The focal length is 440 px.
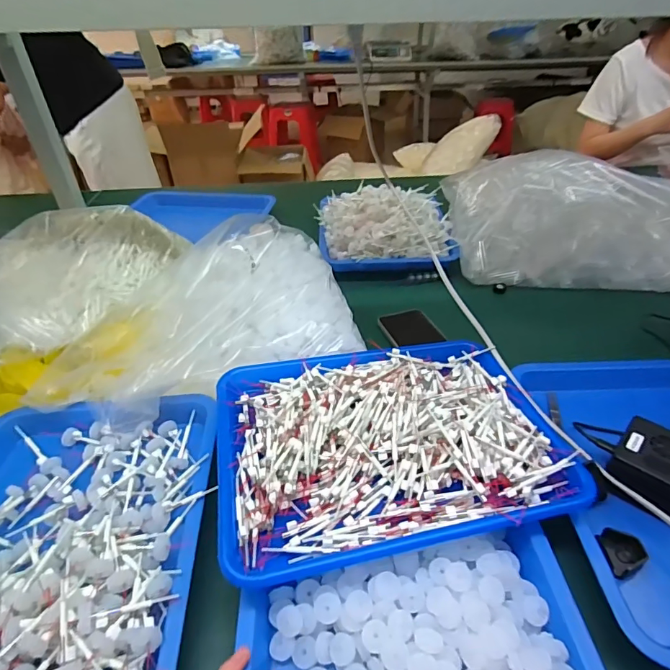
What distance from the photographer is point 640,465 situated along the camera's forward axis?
1.399ft

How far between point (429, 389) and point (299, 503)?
194 mm

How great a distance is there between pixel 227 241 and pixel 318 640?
494 millimetres

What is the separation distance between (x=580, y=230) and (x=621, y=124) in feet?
2.809

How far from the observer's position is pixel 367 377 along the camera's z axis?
494 millimetres

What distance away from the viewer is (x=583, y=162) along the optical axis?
0.778 m

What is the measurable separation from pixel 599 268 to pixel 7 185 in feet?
7.097

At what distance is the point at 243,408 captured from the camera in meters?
0.482

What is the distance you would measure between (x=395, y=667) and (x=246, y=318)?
1.312ft

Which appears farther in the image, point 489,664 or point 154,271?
point 154,271

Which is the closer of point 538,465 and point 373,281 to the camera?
point 538,465

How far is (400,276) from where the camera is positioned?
81.8 centimetres

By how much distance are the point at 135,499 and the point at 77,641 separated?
0.465 ft

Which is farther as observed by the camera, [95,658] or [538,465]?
[538,465]

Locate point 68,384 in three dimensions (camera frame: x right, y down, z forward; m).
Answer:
(-0.325, 0.061, 0.546)

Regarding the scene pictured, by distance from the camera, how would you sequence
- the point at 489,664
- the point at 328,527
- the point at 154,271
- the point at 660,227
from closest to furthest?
the point at 489,664, the point at 328,527, the point at 154,271, the point at 660,227

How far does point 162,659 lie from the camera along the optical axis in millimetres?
324

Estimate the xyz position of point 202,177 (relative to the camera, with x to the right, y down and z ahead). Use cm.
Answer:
(-70.8, -84.1, 240.2)

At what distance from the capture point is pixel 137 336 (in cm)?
54.6

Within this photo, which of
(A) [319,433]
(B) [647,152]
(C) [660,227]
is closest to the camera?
(A) [319,433]

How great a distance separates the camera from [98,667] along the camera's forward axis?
0.318 m

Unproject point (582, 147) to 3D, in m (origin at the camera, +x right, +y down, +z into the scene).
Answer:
(0.713, -0.540, 1.280)

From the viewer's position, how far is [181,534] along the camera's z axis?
1.334 ft
